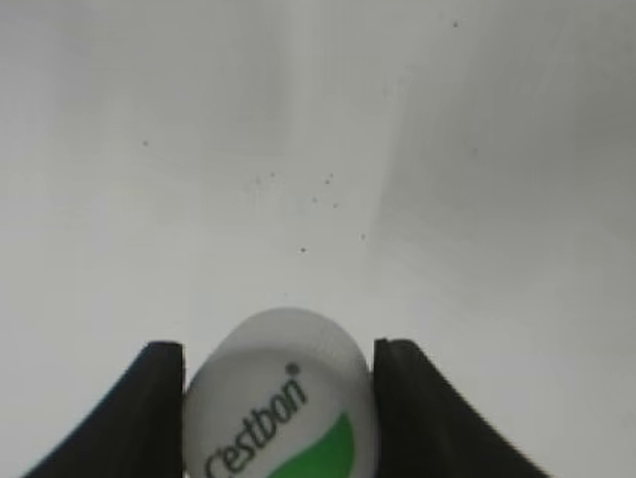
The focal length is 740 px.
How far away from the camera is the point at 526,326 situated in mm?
163

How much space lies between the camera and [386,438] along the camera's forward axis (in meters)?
0.106

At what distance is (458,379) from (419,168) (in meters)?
0.049

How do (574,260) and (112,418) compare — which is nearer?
(112,418)

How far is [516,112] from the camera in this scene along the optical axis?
0.493ft

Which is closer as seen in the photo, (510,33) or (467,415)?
(467,415)

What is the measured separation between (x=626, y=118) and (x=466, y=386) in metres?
0.066

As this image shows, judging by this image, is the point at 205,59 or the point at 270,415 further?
the point at 205,59

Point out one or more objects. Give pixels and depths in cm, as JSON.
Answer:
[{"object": "cap", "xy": [281, 421], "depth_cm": 10.5}]

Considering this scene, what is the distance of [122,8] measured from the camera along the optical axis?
0.148 metres

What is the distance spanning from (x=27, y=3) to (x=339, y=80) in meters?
0.065

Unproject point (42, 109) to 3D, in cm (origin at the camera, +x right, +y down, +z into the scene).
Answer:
(-5.8, -2.7, 15.5)

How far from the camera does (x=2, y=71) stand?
0.501 ft

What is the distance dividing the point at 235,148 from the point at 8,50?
2.00 inches

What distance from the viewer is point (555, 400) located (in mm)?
168

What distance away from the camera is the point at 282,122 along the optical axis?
0.153 meters

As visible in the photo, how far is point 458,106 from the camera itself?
0.150 meters

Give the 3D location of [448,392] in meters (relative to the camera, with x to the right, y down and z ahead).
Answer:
(0.017, 0.020, 0.099)
